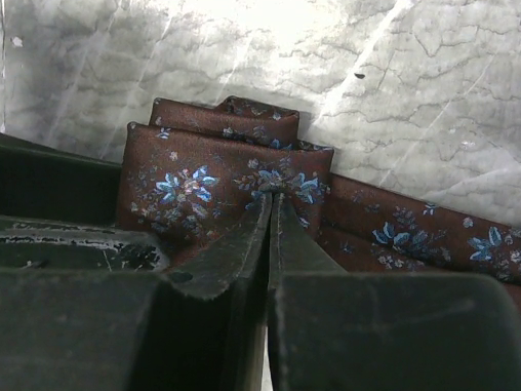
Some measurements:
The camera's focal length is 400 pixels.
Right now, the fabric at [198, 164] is 31 millimetres from the gripper tips.
